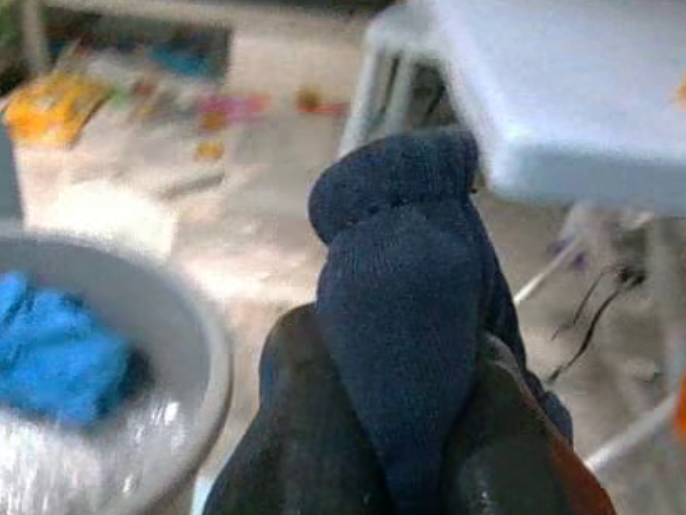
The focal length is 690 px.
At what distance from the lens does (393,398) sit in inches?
2.54

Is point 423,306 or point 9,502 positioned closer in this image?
point 423,306

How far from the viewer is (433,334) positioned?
0.066m

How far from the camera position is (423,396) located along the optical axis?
0.064m

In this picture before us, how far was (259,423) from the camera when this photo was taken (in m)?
0.072

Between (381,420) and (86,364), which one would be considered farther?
(86,364)

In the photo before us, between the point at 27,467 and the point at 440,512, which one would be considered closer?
the point at 440,512

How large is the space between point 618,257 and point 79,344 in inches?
32.93

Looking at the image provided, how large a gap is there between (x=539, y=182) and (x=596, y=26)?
467 millimetres

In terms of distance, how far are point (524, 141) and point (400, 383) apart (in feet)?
1.446

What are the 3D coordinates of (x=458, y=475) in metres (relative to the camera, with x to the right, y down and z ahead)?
(0.011, 0.020, 0.061)

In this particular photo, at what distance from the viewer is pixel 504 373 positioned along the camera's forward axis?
7.4 cm

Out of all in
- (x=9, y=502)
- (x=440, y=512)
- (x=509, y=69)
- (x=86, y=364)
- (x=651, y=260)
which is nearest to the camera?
(x=440, y=512)

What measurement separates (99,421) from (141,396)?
0.066 m

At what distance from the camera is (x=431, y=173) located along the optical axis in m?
0.075

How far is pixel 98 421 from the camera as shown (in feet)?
1.514

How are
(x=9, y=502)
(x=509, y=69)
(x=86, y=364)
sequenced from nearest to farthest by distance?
(x=9, y=502), (x=86, y=364), (x=509, y=69)

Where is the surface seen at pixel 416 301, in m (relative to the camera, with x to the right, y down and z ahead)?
(0.007, 0.004, 0.066)

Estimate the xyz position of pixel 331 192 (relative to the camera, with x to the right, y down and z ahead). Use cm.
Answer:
(-0.1, -0.7, 7.9)

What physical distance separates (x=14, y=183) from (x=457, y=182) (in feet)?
2.204

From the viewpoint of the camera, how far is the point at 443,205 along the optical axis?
7.5cm

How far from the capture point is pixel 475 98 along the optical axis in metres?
0.587

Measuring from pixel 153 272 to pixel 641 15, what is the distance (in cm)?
76.7
